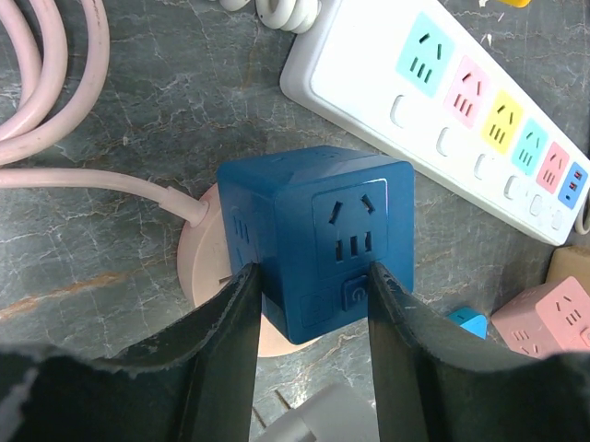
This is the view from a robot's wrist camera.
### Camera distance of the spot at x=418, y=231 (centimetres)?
~28.7 cm

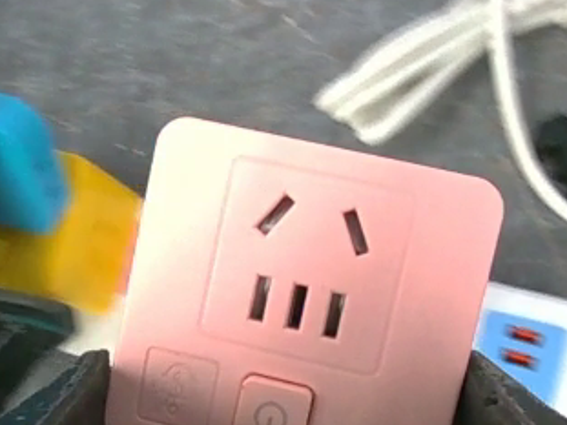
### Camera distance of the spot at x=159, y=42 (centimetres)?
~42.3 cm

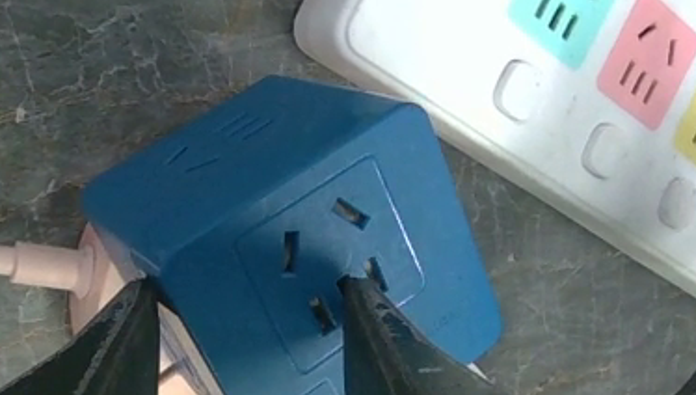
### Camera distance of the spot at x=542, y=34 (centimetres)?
~23.7 cm

